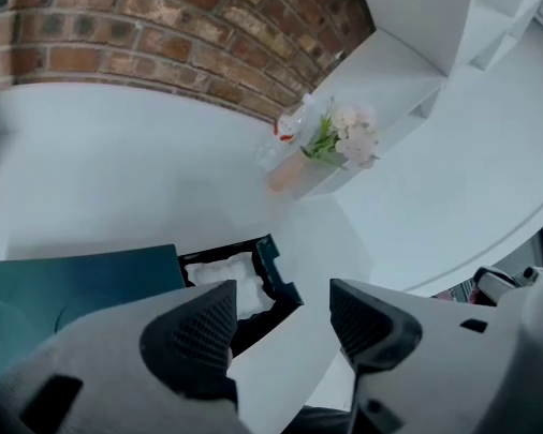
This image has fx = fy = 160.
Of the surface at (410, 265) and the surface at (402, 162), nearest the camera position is the surface at (402, 162).
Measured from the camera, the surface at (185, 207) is 26 centimetres away.
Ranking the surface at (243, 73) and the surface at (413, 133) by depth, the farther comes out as the surface at (413, 133).
